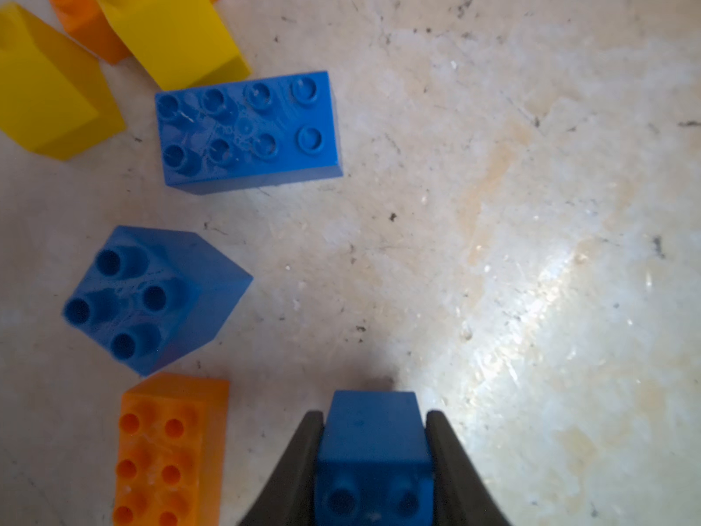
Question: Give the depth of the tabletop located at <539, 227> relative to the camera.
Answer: Approximately 12.0 cm.

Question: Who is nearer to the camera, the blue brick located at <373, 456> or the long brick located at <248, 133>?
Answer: The blue brick.

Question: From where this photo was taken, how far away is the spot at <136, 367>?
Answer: Approximately 9.6 cm.

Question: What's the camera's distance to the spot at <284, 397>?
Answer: Approximately 13.1 cm.

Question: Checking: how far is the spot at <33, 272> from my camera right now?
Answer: Approximately 13.6 cm.

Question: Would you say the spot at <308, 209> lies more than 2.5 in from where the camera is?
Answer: Yes.

